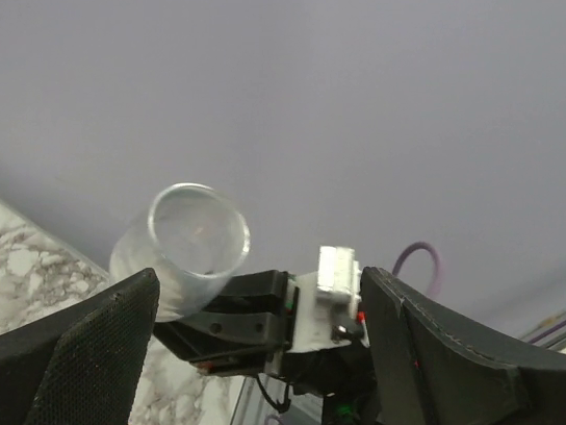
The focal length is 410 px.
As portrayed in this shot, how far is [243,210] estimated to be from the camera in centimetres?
66.8

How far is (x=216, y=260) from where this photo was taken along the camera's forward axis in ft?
0.777

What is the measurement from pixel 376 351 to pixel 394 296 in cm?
2.8

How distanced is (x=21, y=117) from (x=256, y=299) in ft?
1.941

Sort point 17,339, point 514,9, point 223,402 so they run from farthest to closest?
point 223,402 > point 514,9 > point 17,339

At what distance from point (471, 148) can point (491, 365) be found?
0.557 meters

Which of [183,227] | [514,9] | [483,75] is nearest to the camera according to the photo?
[183,227]

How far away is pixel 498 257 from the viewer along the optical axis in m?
0.629

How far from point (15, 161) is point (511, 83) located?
2.563 feet

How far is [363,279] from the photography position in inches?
5.82

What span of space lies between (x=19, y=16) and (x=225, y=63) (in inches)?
12.27

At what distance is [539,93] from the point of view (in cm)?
51.1

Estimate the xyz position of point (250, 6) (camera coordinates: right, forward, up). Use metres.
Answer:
(-0.042, 0.525, 0.262)

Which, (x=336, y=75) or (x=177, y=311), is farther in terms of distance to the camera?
(x=336, y=75)

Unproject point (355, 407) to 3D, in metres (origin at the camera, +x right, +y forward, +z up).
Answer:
(0.064, 0.355, -0.173)

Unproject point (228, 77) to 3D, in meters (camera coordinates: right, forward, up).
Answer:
(-0.076, 0.573, 0.188)

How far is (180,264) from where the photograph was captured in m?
0.235

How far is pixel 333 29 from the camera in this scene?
52.0cm

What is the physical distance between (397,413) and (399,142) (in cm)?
50.8

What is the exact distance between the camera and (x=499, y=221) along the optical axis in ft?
1.974

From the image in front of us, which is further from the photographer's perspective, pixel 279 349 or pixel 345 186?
pixel 345 186

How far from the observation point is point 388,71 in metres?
0.531
